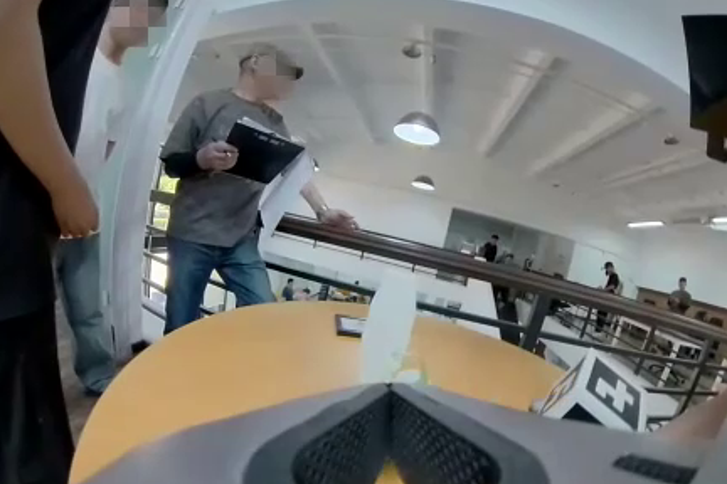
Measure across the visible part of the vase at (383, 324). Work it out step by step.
Real span ≈ 4.7 cm
Endpoints: (366, 321), (410, 331)
Span in the image = √((410 - 366)² + (331 - 321)²) = 45 px
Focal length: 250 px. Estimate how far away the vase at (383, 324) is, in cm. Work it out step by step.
Distance from the camera = focal length · real span / span in the image = 250 · 4.7 / 45 = 26.1 cm
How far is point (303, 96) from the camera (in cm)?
281.4
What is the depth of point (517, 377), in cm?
41.8
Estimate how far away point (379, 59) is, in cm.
203.2
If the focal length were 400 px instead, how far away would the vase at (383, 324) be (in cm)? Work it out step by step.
Distance from the camera = focal length · real span / span in the image = 400 · 4.7 / 45 = 41.8 cm
